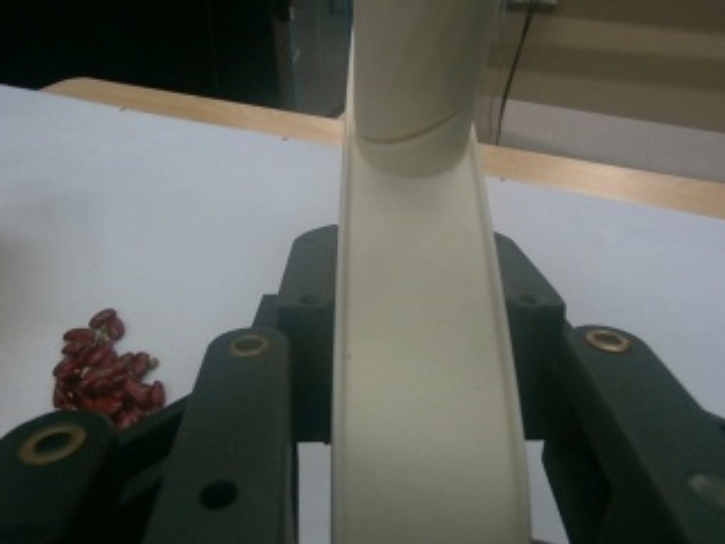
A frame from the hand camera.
When the beans located at (x=105, y=372) and the spot at pixel (x=431, y=164) are compared by distance to the camera, the closer is the spot at pixel (x=431, y=164).
Between the spot at pixel (x=578, y=168) and the spot at pixel (x=540, y=354), the one that lies farther from the camera is the spot at pixel (x=578, y=168).
The estimated depth of the spot at pixel (x=617, y=125) from the camera is 142.1 centimeters.
The spot at pixel (x=386, y=493) is at a depth of 6.2 centimeters.
From the viewpoint of this photo, the spot at pixel (x=146, y=130) is 47.9 centimeters away.
